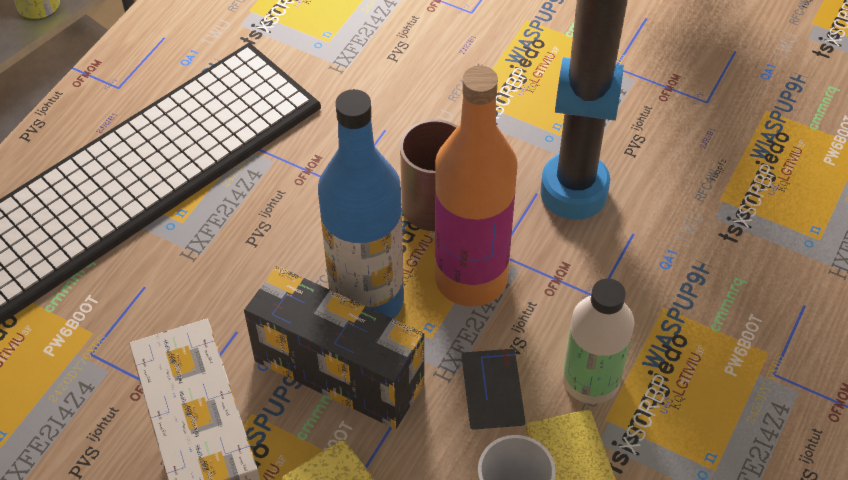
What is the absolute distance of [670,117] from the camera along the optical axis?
1.487 meters

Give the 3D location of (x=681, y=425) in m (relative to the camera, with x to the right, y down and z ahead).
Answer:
(0.248, 0.179, 1.260)

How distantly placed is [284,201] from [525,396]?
1.139 feet

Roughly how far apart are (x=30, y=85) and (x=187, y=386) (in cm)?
145.6

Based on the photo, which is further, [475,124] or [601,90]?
[601,90]

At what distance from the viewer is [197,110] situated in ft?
4.835

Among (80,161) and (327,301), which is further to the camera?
(80,161)

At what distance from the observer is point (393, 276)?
1271 mm

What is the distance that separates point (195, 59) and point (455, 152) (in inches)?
19.31

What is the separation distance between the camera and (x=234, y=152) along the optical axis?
4.730ft

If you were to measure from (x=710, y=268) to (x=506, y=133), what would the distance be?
277 mm

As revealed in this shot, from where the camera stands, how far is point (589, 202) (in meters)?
1.378

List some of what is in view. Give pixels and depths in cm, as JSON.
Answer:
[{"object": "keyboard", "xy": [141, 171], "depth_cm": 142.3}]

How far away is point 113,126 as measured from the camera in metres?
1.483

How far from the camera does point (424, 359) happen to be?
125.0 cm

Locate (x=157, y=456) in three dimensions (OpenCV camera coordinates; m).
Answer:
(-0.253, 0.206, 1.242)

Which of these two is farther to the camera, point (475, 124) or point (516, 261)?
point (516, 261)

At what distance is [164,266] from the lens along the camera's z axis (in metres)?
1.370
